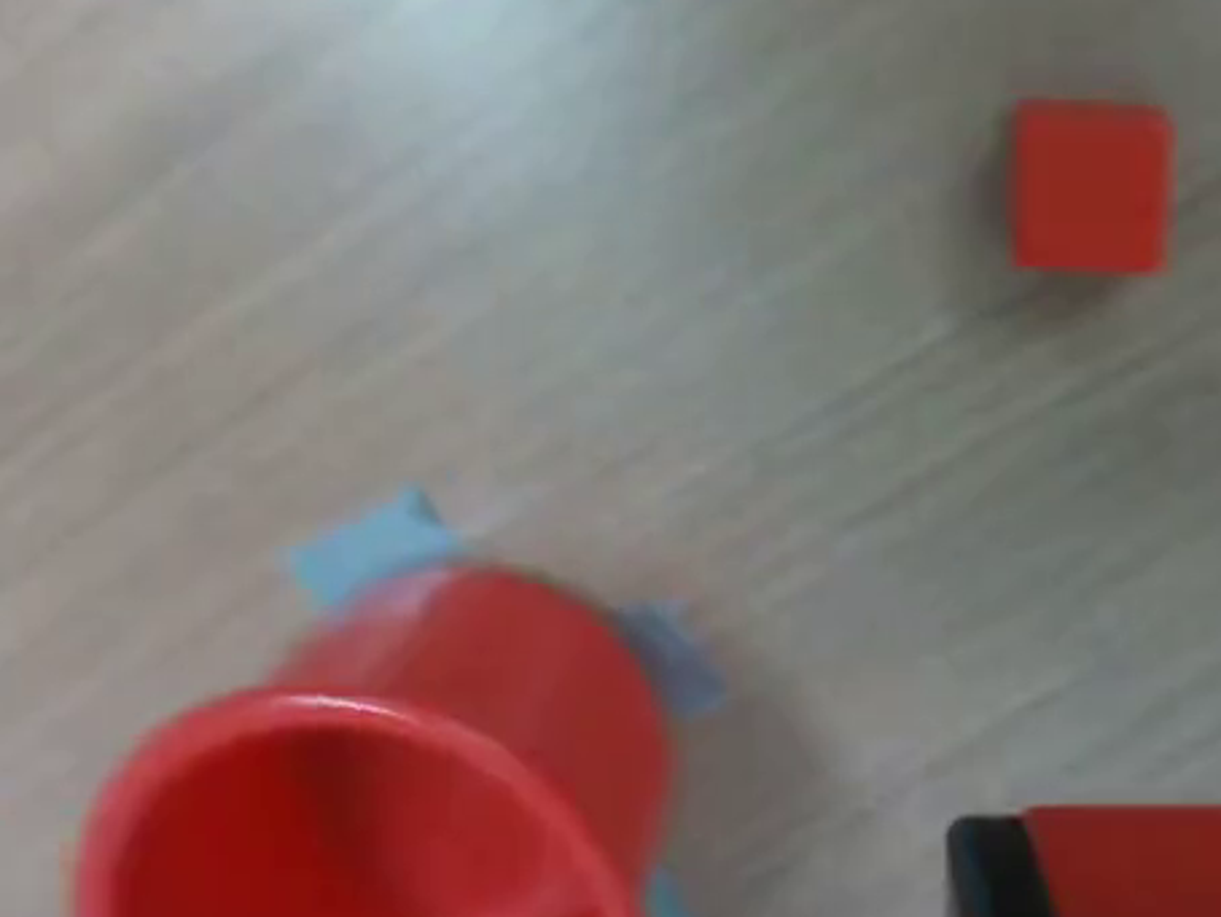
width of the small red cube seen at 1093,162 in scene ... 2.6 centimeters
